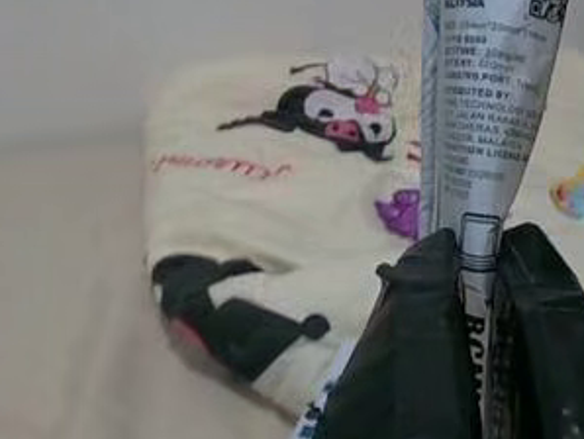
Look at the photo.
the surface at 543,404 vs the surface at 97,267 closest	the surface at 543,404
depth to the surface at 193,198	755mm
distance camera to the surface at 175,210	740mm
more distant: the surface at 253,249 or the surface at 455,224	the surface at 253,249
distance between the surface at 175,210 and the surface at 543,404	685mm
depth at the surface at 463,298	93mm
